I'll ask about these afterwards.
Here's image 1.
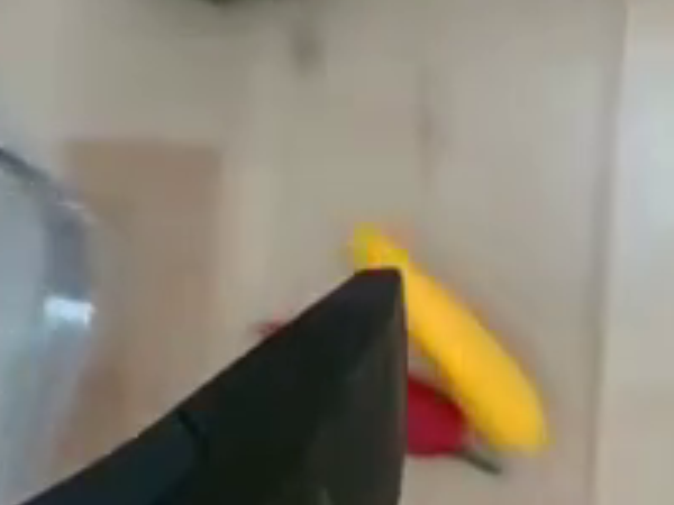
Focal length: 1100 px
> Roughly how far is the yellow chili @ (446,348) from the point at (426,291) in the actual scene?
0.014 m.
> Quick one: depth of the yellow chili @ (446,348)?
0.259 m.
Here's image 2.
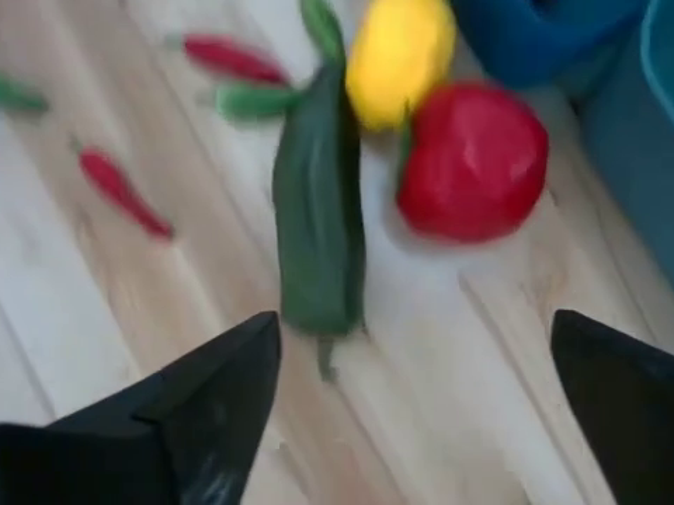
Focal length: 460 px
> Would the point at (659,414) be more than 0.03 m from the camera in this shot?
Yes.
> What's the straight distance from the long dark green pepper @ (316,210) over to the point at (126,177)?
0.101 m.
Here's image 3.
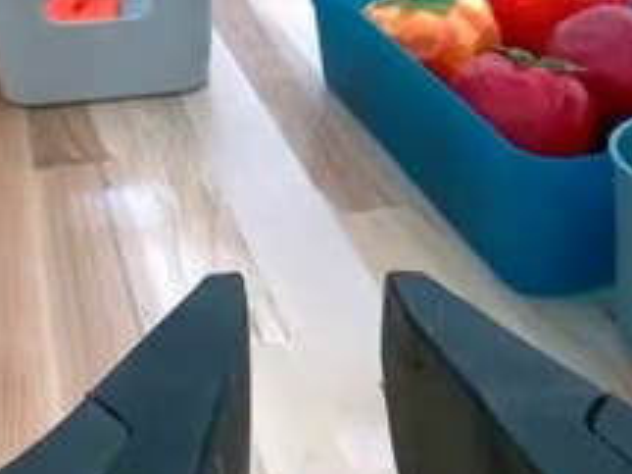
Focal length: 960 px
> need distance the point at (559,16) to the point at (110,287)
0.282 m.
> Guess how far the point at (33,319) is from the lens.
0.372 m.
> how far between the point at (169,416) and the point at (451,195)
0.360 m.
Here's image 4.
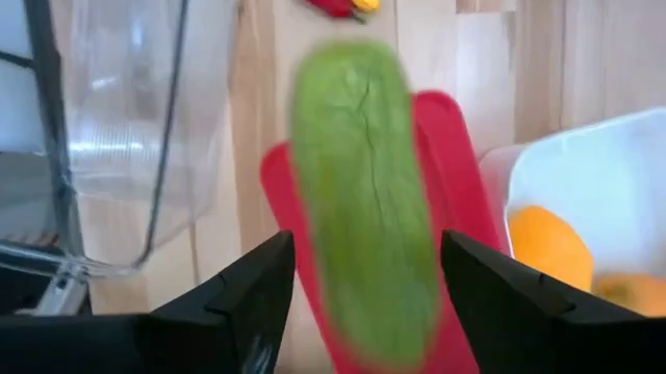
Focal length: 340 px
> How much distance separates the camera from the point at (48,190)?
0.281 m.
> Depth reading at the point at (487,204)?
0.202 m.
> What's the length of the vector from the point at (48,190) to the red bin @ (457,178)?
0.326 m.
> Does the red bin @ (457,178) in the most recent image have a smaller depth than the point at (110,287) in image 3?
Yes.
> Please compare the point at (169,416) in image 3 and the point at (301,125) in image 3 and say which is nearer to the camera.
The point at (169,416) in image 3.
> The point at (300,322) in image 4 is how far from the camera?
0.289 m.
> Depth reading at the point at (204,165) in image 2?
0.235 m.
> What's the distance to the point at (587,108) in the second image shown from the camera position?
0.208 m.
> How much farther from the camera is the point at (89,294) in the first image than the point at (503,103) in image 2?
0.106 m.
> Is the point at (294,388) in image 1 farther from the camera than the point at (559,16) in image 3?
No.
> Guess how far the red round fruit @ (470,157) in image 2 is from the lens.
0.167 m.
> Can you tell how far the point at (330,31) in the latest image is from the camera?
0.258 m.
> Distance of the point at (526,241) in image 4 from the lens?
0.224 m.
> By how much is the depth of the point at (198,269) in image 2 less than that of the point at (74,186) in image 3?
0.229 m.
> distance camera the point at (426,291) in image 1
0.261 m.
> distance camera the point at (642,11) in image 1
0.267 m.
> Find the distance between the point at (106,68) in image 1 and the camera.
0.275 m.
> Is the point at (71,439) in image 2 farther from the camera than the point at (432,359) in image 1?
No.
